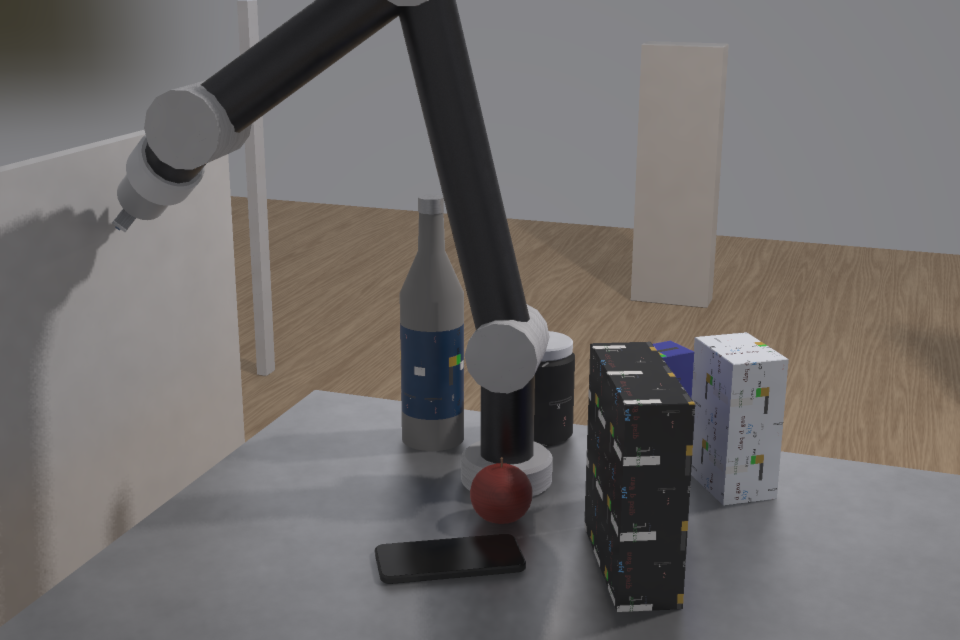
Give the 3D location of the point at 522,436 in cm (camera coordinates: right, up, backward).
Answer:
(4.7, -12.7, -135.1)

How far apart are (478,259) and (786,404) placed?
2660 millimetres

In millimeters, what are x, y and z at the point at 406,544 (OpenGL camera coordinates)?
(-74, -225, -1236)

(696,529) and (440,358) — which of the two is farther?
(440,358)

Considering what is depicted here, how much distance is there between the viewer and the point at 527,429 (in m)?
1.354

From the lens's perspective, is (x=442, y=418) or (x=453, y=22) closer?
(x=453, y=22)

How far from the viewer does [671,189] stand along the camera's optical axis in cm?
461.9

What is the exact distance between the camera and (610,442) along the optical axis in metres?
1.140

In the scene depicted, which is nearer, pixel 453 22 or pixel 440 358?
pixel 453 22

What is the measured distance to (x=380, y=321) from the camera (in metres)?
4.536

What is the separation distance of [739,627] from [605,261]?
14.119ft

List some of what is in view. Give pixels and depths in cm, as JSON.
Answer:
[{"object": "bottle", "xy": [432, 339], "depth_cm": 143.4}, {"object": "box", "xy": [738, 417], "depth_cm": 131.1}]

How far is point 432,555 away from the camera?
1214 mm

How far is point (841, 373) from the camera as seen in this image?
13.207 feet

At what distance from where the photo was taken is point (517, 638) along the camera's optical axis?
108.8 cm

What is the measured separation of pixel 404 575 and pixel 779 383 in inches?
17.68

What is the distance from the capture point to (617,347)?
121.7 cm

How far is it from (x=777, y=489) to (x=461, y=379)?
1.267 ft
